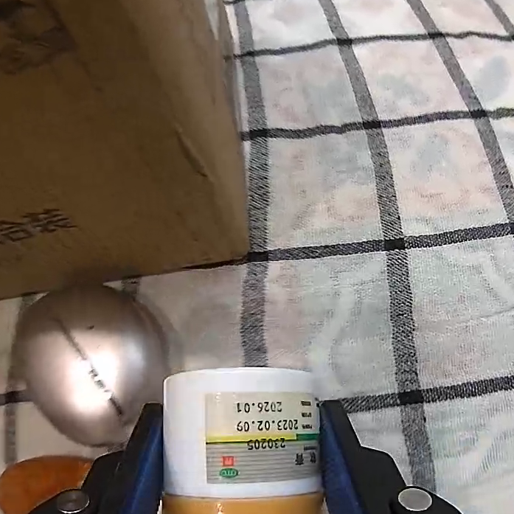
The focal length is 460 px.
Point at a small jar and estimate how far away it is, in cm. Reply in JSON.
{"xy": [242, 480], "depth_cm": 8.7}
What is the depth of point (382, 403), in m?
0.142
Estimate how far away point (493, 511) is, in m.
0.120
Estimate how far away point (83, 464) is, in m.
0.146
